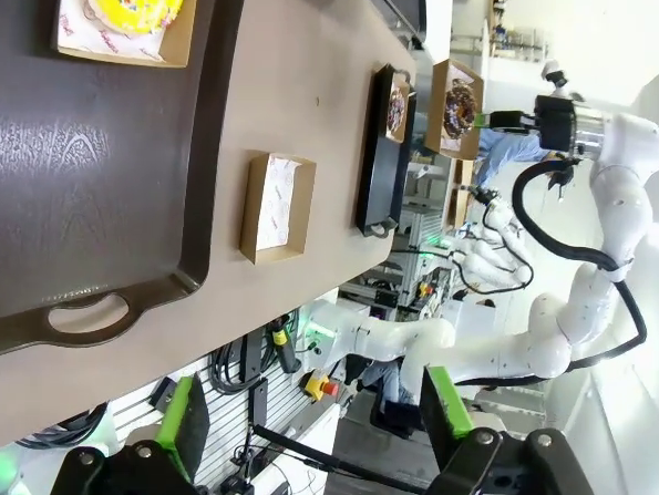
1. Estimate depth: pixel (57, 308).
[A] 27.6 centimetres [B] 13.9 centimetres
[A] 27.6 centimetres
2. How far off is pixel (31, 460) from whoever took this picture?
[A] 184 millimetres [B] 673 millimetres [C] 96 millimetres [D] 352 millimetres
[D] 352 millimetres
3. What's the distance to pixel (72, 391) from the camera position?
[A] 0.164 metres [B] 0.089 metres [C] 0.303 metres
[C] 0.303 metres
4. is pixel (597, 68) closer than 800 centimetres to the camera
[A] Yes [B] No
[A] Yes
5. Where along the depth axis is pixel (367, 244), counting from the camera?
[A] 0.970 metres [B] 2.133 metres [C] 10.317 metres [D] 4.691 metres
[A] 0.970 metres
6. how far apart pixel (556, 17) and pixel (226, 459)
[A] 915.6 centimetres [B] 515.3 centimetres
[B] 515.3 centimetres
